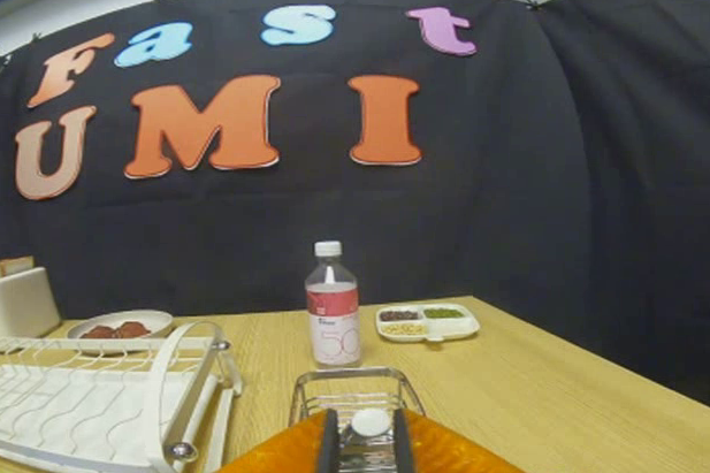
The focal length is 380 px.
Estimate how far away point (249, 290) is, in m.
0.709
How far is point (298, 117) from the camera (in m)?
0.662
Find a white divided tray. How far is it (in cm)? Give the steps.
Pixel: (426, 322)
Endpoints: (375, 322), (479, 322)
Size in pixels = 479 − 375 = 104 px
Actual size ≈ 16.2 cm
Distance from the camera = focal length × actual size ÷ size in pixels = 380 × 16.2 ÷ 104 = 59.2 cm
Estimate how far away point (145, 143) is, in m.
0.619
